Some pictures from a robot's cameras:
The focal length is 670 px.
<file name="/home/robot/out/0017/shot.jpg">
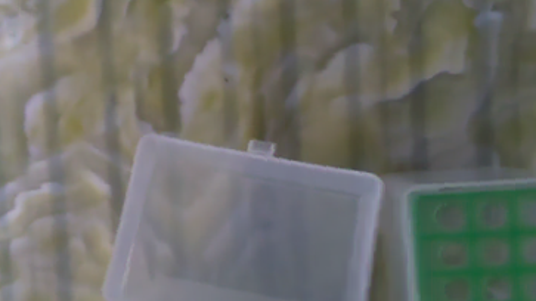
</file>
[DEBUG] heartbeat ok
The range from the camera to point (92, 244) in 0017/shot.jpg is 17 inches.
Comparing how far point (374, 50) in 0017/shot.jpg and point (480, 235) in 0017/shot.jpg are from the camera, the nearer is point (480, 235) in 0017/shot.jpg.
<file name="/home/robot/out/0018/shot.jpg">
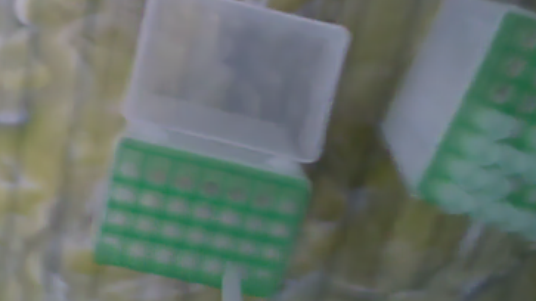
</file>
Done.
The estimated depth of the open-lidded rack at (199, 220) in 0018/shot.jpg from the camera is 16 inches.
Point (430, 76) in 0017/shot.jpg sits 17 inches from the camera.
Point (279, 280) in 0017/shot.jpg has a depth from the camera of 17 inches.
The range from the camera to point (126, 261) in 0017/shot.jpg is 17 inches.
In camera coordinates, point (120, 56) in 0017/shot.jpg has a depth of 17 inches.
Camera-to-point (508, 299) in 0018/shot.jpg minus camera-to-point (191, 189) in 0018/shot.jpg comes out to 8 inches.
